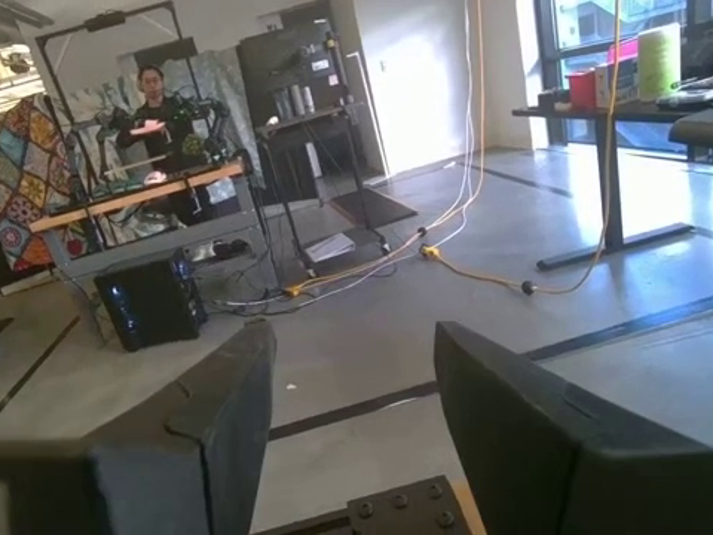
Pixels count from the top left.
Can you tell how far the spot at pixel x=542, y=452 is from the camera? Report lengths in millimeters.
66 millimeters
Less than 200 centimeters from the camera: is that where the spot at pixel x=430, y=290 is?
Nope
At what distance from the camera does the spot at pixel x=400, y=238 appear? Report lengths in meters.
3.348 meters
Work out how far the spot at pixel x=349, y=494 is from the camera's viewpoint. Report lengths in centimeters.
140.0 centimeters
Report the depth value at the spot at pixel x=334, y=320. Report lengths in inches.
97.2 inches
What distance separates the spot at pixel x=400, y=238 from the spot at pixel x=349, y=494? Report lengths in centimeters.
214.9 centimeters
